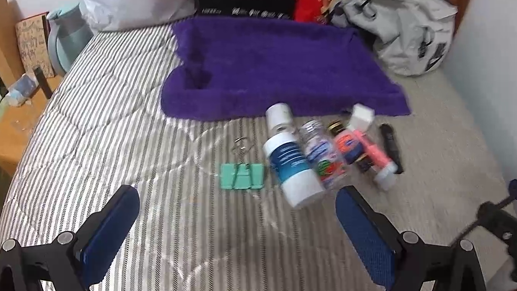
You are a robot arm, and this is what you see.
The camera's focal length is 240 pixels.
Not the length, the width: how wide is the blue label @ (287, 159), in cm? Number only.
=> 3.2
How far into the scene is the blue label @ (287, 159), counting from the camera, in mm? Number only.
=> 222
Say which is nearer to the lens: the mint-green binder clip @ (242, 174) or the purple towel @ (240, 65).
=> mint-green binder clip
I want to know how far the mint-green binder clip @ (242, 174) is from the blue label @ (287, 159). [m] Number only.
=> 0.047
